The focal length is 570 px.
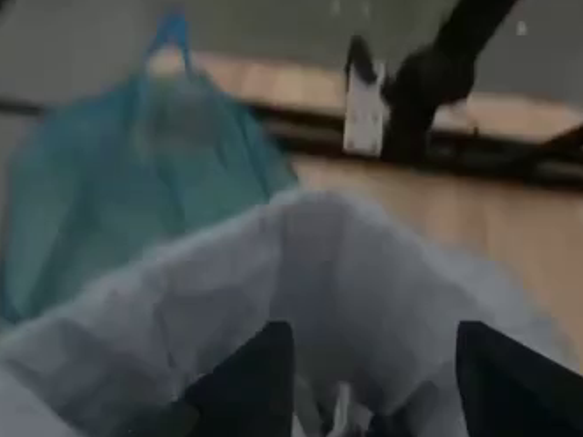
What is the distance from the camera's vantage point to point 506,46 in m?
2.339

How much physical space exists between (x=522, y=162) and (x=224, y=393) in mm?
752

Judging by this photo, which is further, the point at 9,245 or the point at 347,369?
the point at 9,245

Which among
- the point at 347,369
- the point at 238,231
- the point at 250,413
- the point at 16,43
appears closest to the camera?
the point at 250,413

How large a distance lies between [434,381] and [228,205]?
35.2cm

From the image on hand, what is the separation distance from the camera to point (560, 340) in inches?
11.01

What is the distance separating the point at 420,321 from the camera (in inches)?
12.36

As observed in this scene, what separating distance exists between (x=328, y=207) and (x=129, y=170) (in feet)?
1.153

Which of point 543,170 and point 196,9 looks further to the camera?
point 196,9

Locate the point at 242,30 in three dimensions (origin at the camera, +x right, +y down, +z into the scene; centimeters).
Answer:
(-18.8, -72.8, 227.0)

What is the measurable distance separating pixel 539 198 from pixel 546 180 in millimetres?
31

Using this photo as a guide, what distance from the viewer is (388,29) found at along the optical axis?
7.712 feet

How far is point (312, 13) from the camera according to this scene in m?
2.392

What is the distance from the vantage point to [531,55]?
7.568 feet

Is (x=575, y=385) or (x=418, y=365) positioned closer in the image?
(x=575, y=385)

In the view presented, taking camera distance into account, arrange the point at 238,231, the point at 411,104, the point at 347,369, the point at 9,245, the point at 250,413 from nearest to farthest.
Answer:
the point at 250,413
the point at 238,231
the point at 347,369
the point at 9,245
the point at 411,104

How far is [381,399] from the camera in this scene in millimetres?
361

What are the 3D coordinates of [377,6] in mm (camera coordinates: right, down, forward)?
(372, -907, 2458)

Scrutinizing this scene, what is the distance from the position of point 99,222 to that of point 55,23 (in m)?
1.894

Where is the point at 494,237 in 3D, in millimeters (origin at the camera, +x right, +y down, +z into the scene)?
(254, 23, 697)

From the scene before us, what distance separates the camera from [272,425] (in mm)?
79

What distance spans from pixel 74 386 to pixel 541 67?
2378 millimetres

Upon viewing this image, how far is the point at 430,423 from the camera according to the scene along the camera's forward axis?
1.085 ft
